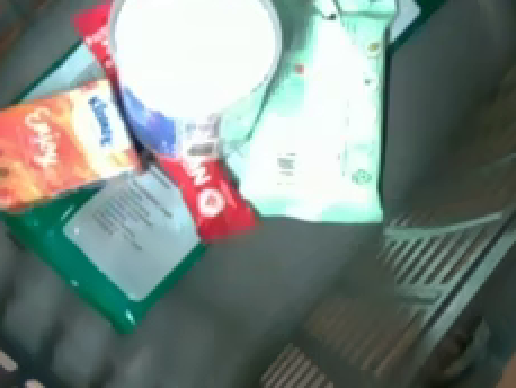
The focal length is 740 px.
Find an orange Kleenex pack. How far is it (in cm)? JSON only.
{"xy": [55, 143], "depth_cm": 38.4}
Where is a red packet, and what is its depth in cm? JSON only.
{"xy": [226, 217], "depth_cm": 41.1}
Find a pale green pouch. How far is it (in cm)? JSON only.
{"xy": [305, 168], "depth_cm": 41.9}
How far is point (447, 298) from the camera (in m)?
0.22
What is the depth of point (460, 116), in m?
0.46
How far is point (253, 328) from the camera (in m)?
0.42
